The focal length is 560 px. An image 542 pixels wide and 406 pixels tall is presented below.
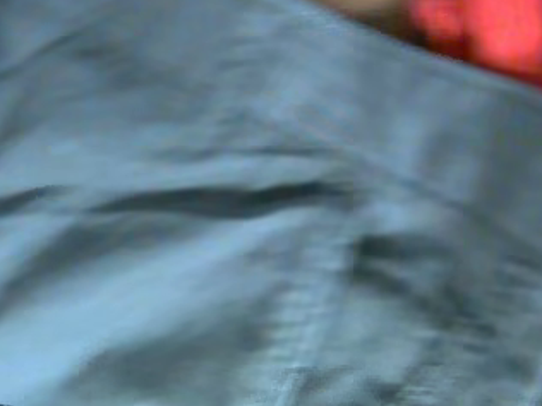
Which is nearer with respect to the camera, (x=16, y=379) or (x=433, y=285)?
(x=433, y=285)

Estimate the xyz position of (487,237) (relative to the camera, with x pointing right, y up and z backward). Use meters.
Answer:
(0.062, -0.010, -0.162)

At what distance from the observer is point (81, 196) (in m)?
0.19

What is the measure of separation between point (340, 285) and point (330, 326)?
0.046 ft

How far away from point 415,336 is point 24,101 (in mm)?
150

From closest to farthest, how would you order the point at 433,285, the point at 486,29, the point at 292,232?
the point at 486,29, the point at 433,285, the point at 292,232

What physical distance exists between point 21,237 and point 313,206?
0.351ft

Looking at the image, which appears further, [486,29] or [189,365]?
[189,365]

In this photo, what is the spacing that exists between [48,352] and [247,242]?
9.0 cm

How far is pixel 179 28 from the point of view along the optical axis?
0.18 metres

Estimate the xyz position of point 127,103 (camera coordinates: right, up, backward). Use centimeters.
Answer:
(-4.8, 3.3, -18.6)

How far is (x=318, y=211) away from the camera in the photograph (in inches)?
7.45

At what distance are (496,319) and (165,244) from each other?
110mm

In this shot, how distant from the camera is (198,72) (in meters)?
0.18

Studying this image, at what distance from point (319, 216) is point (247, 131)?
37mm

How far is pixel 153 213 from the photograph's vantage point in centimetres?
19.4

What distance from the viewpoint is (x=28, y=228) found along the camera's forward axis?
7.80 inches

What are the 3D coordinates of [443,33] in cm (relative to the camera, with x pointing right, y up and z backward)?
(4.9, 4.8, -16.4)

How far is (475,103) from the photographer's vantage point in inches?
6.25

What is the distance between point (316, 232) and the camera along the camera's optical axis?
190mm

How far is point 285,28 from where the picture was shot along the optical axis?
0.585 feet

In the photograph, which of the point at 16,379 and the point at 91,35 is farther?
the point at 16,379

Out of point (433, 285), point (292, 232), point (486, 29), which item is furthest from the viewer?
point (292, 232)
